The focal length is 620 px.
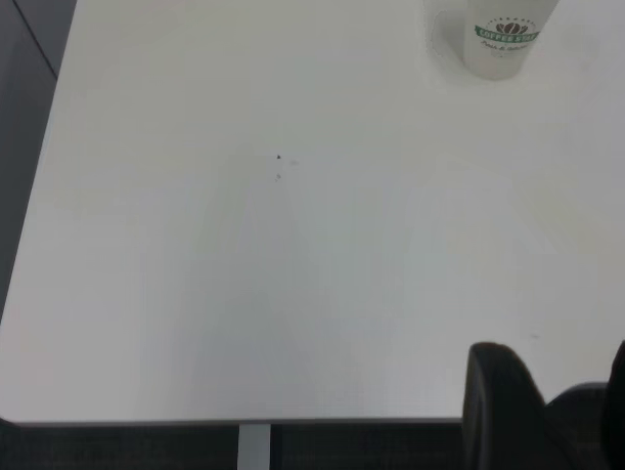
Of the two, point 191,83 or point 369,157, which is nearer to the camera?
point 369,157

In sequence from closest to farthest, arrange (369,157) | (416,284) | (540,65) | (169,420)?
(169,420)
(416,284)
(369,157)
(540,65)

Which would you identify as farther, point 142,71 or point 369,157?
point 142,71

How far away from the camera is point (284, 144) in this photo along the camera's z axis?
56.9 centimetres

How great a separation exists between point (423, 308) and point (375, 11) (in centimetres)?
32.0

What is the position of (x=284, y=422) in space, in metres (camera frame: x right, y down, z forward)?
(-0.021, 0.140, 0.467)

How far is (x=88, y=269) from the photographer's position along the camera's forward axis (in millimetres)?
518

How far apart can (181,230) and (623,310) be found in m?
0.361

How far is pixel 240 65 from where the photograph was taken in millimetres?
612

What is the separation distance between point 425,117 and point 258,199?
17.3cm

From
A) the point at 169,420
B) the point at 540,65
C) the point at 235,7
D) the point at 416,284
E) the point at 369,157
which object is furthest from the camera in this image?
the point at 235,7

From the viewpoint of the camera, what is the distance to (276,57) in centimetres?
61.6

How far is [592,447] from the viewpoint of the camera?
1.200 m

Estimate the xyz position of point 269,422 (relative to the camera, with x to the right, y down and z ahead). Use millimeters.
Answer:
(-32, 140, 468)

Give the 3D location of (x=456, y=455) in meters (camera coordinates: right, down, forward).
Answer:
(0.277, 0.424, 1.203)

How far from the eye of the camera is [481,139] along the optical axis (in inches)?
22.29

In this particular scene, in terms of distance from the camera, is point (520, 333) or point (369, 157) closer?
point (520, 333)

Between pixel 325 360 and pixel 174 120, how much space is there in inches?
10.50

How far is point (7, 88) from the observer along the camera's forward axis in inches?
34.47

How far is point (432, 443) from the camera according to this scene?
1214 mm

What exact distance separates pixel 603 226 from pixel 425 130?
0.172 metres

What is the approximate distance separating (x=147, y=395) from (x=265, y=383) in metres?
0.088

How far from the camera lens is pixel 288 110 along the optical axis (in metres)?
0.586
